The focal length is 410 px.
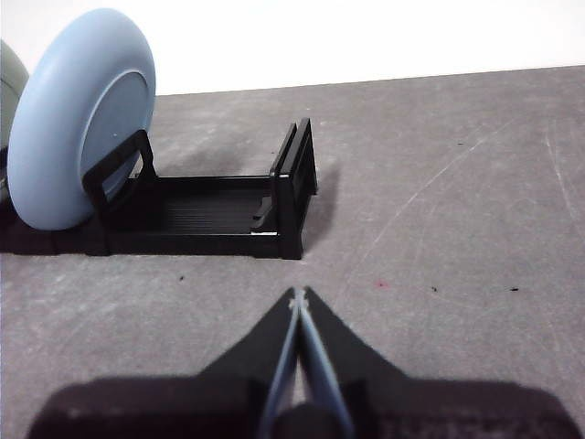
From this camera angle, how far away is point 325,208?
0.401 metres

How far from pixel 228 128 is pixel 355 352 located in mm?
564

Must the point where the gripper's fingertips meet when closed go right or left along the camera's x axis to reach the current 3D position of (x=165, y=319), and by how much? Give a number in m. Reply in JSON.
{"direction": "left", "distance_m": 0.097}

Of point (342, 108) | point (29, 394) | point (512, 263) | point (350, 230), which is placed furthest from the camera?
point (342, 108)

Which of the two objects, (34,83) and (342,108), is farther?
(342,108)

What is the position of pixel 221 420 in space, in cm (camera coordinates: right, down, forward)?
(-1.0, 2.6, 5.2)

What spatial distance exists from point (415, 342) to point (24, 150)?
0.286 meters

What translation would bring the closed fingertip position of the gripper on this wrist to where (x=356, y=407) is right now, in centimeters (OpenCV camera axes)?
(0.9, 0.3, -7.0)

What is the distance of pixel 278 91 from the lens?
745 mm

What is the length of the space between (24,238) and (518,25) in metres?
0.747

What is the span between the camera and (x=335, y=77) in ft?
2.456

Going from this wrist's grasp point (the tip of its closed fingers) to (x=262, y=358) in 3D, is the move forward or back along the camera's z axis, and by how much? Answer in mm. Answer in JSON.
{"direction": "back", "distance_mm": 48}

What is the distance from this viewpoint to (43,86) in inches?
10.70

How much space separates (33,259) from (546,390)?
0.413m

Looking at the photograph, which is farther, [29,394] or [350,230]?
[350,230]

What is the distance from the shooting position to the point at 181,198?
436 mm

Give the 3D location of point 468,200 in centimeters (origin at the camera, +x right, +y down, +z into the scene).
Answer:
(15.6, -1.6, 38.2)

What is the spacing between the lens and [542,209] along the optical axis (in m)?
0.357

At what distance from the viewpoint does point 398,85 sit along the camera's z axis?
694 millimetres

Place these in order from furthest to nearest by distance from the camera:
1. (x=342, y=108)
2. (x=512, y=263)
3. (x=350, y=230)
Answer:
(x=342, y=108), (x=350, y=230), (x=512, y=263)

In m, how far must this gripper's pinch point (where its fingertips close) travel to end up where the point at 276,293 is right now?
0.179

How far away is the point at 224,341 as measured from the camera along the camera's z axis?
0.905 ft

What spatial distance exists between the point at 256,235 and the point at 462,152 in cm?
26.7

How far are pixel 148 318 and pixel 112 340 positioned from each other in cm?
2.7

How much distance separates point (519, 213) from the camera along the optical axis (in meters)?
0.357

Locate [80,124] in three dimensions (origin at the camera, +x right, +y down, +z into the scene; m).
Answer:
(-0.159, -0.068, 0.301)

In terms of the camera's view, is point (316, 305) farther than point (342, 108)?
No
